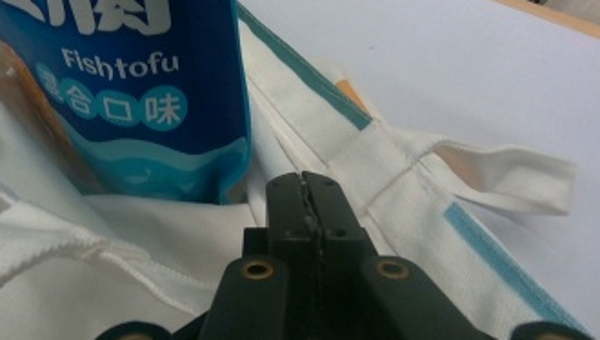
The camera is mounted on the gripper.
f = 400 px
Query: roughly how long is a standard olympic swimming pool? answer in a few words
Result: about 50 metres
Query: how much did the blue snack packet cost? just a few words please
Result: can't tell from the photo
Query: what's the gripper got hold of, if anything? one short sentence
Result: it doesn't seem to be holding anything between its jaws.
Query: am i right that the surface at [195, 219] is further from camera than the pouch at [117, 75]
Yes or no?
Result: Yes
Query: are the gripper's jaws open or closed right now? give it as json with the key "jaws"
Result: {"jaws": "closed"}
